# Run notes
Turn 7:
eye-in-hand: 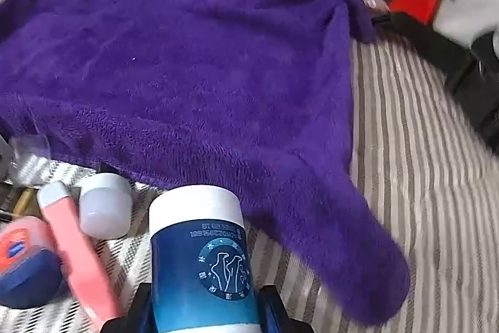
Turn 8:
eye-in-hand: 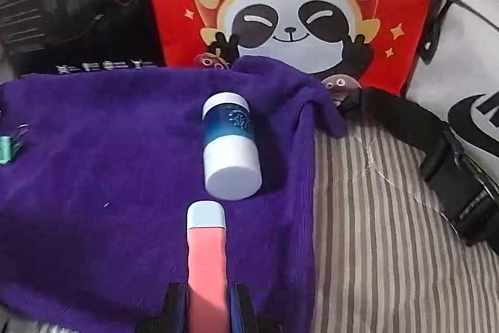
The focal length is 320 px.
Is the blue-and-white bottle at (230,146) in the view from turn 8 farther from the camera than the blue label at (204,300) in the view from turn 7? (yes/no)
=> Yes.
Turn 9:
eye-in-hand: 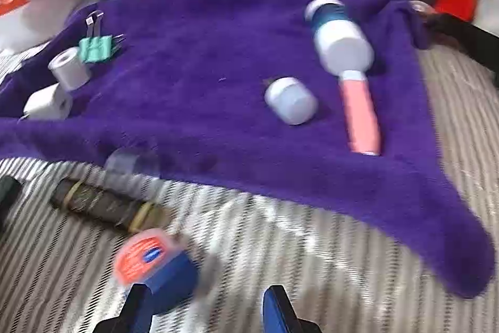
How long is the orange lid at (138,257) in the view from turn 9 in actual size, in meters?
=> Approximately 0.03 m.
